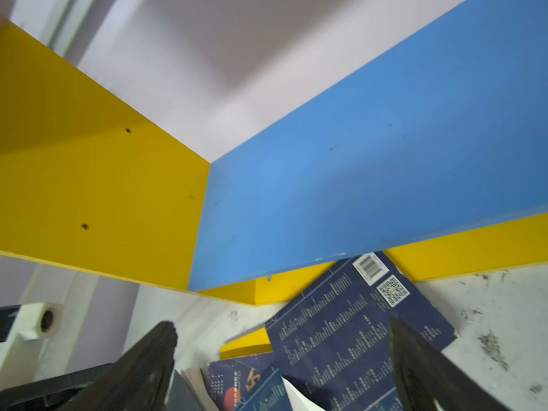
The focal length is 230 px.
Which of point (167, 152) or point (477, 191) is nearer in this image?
point (477, 191)

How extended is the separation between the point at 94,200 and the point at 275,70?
335mm

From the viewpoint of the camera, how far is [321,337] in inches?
11.16

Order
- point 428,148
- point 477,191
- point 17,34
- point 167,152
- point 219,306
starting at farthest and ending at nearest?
point 219,306 → point 167,152 → point 17,34 → point 428,148 → point 477,191

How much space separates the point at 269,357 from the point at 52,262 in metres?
0.265

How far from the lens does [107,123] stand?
281 mm

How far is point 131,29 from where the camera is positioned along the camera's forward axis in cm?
35.3

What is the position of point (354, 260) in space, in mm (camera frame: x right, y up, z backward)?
(107, -68, -306)

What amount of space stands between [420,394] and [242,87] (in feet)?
1.514

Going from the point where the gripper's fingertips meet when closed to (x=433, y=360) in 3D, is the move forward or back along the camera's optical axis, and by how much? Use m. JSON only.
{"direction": "back", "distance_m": 0.028}

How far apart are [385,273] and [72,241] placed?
33.1cm

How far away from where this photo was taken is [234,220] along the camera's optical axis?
0.304 meters

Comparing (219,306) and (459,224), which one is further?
(219,306)

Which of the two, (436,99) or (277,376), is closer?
(436,99)

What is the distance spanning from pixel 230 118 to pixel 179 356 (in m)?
0.471

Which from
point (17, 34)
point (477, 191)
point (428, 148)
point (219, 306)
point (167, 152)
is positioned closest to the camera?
point (477, 191)

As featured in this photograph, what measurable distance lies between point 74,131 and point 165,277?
0.181m

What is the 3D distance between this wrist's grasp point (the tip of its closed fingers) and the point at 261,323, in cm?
32.0

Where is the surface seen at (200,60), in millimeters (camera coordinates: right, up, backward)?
(-126, 235, -394)

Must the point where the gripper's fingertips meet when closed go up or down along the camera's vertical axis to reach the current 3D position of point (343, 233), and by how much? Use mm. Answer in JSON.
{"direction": "up", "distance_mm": 25}

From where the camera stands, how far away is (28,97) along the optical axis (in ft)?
0.737

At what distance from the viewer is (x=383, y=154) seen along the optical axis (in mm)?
204

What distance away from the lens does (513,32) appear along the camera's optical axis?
6.78 inches

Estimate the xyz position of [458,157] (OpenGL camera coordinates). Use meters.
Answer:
(0.136, 0.033, -0.167)

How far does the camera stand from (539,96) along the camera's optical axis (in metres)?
0.148

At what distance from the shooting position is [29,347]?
22.7 cm

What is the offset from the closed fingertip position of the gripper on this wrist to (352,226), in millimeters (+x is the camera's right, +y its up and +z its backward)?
(68, 31, -106)
